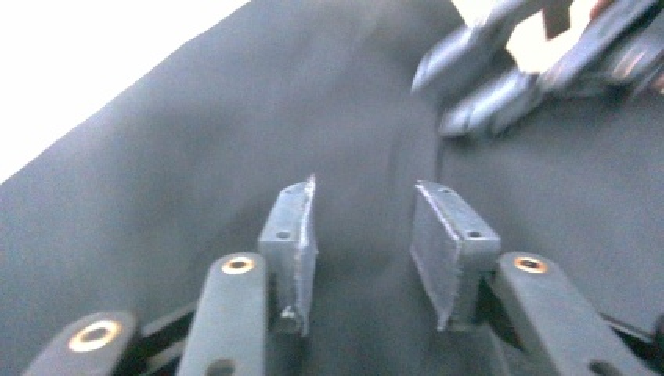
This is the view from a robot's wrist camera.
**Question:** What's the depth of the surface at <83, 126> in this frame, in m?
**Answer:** 0.157

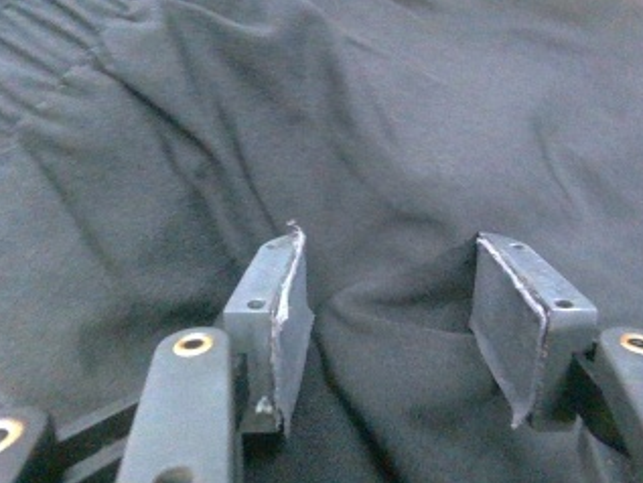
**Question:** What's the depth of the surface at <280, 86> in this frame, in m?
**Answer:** 0.161

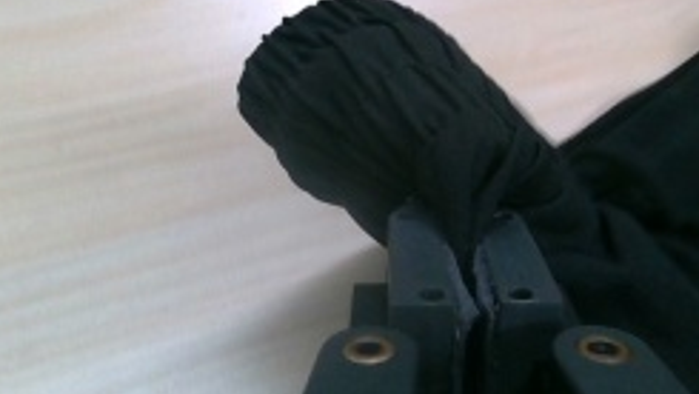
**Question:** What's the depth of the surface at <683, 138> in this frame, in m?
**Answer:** 0.267

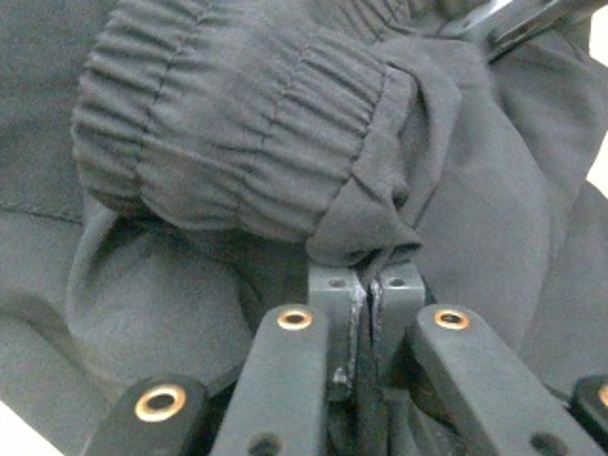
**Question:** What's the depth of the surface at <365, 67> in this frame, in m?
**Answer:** 0.101

